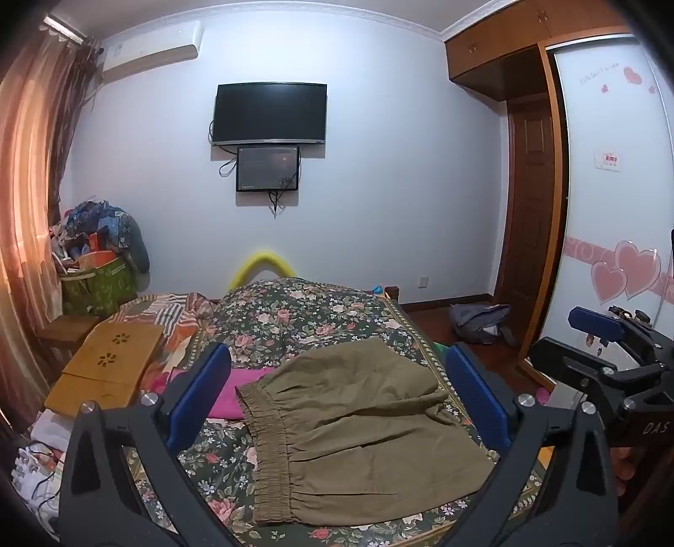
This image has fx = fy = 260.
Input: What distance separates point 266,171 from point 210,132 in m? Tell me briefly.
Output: Straight line: 0.50 metres.
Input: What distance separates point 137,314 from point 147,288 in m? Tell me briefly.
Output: Straight line: 0.84 metres.
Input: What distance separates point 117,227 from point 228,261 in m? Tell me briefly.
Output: Straight line: 0.83 metres.
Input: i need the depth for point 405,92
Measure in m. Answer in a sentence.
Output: I'd say 1.58 metres.
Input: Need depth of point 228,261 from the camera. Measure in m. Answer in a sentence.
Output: The depth is 1.66 metres.
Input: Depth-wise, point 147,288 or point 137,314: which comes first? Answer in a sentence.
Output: That would be point 137,314.
